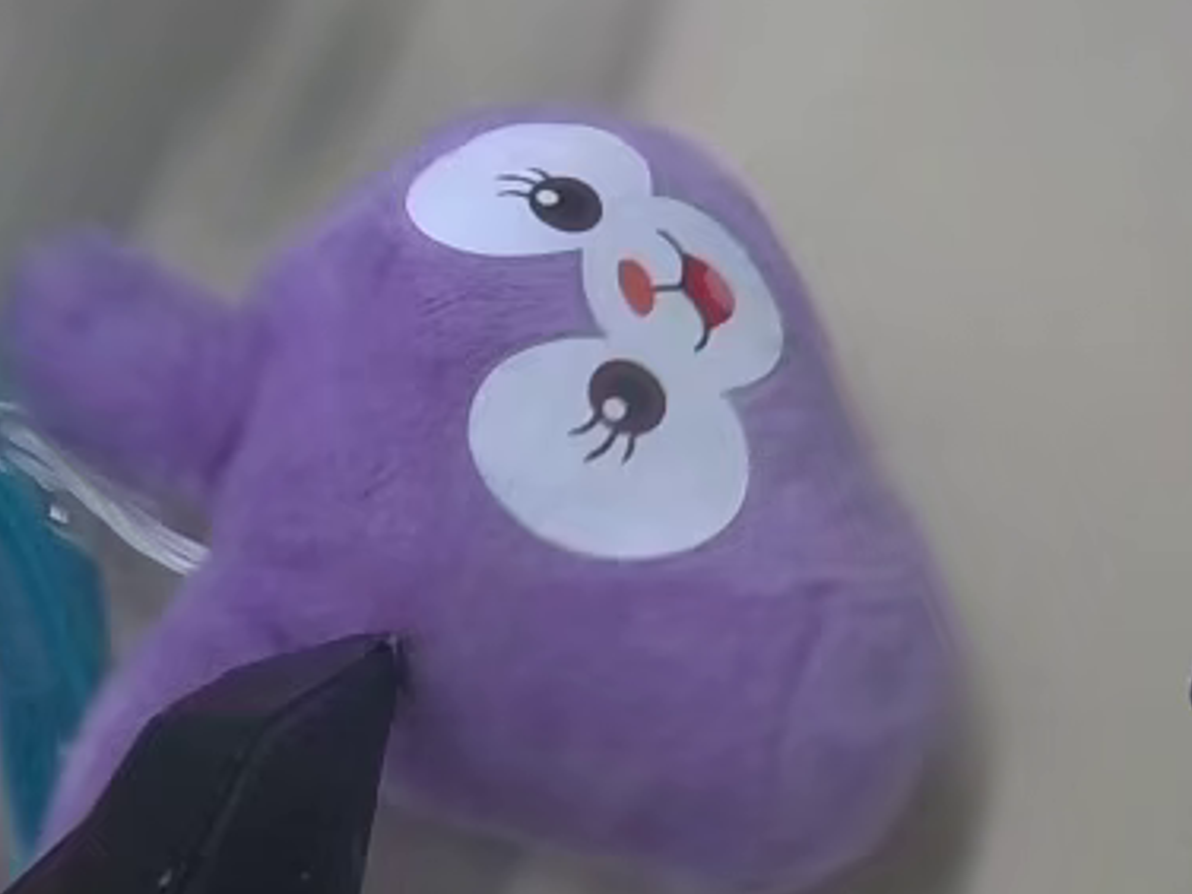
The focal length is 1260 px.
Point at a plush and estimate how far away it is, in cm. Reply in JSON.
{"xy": [518, 426], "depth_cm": 11.6}
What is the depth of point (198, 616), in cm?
10.9
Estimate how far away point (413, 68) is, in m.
0.196
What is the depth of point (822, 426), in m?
0.122
